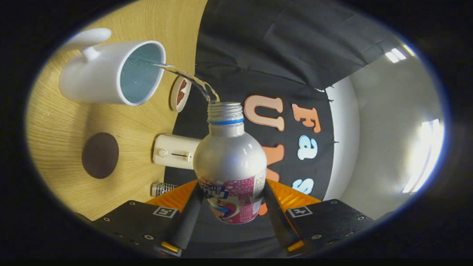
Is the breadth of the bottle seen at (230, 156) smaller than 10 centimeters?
Yes

